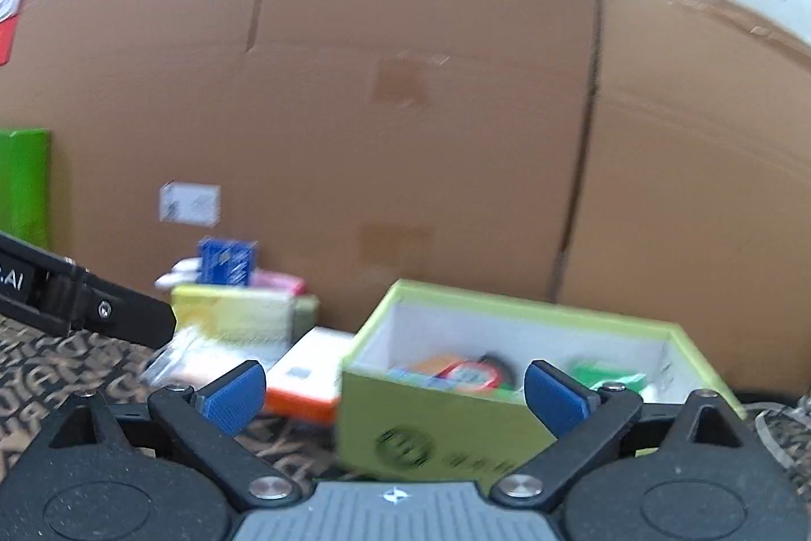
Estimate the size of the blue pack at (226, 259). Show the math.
Real size ≈ 4.7 cm
Edge pixels: (224, 286), (228, 239)
Size in the image = √((228 − 224)² + (286 − 239)²) = 47 px
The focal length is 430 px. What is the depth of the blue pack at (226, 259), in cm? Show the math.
Depth = focal length × real size ÷ size in the image = 430 × 4.7 ÷ 47 = 43.0 cm
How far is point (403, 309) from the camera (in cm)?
39.9
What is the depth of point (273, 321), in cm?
41.1
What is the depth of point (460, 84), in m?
0.367
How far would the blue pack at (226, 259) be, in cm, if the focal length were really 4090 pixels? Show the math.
Depth = focal length × real size ÷ size in the image = 4090 × 4.7 ÷ 47 = 409.0 cm
